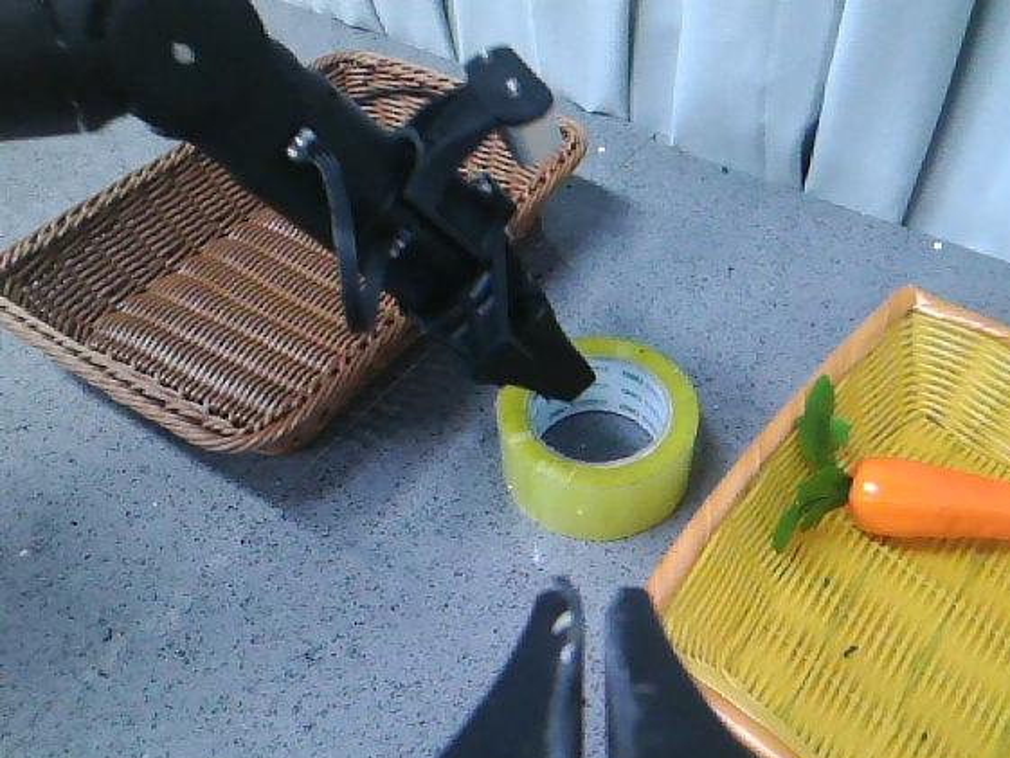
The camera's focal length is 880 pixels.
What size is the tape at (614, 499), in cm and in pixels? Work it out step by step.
True size: about 11.8 cm
Opposite edges: (597, 337), (597, 539)
Size in the image = 539 - 337 = 202 px
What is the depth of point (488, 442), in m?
0.528
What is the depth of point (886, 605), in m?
0.447
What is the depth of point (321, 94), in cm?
33.8
